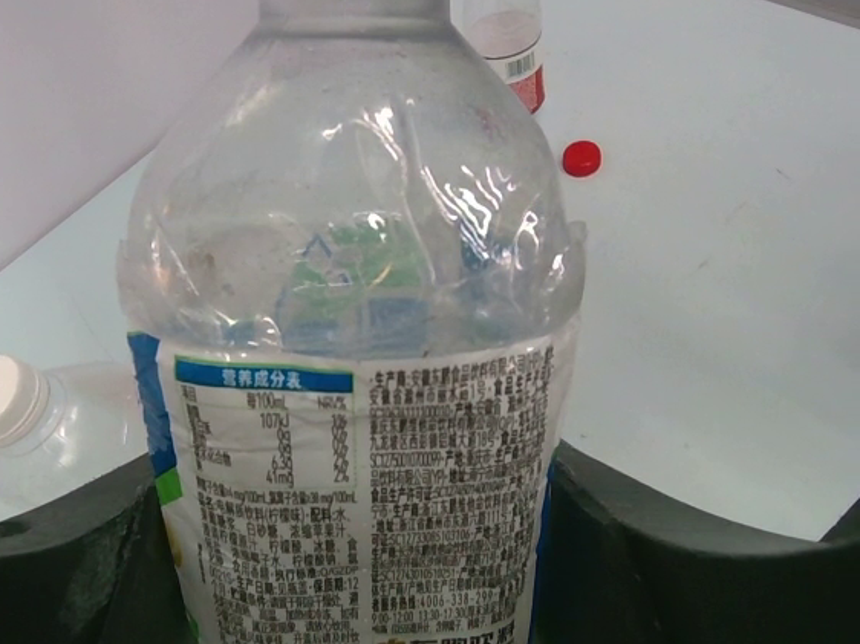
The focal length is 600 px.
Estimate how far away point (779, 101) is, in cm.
50.0
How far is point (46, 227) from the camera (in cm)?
67.2
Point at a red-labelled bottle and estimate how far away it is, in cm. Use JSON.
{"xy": [501, 32], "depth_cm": 47.3}
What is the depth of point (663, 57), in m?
0.556
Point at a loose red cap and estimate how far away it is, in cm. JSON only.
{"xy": [582, 158], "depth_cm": 51.5}
